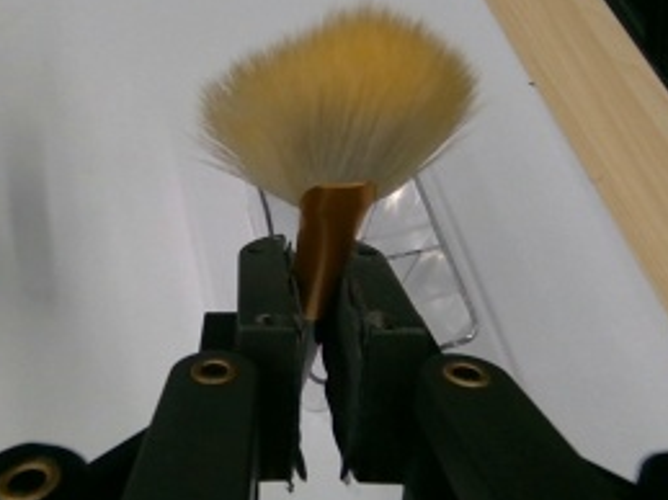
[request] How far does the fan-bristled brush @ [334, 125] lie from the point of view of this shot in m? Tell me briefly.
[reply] It's 0.081 m away.
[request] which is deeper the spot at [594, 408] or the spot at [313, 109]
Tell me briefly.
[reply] Probably the spot at [594, 408].
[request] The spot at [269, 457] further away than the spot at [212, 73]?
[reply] no
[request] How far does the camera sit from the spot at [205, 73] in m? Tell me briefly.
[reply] Around 0.362 m.
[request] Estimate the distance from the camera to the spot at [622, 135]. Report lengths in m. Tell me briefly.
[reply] It's roughly 0.403 m from the lens.
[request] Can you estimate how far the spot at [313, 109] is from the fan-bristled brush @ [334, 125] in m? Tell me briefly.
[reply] Somewhere around 0.004 m.
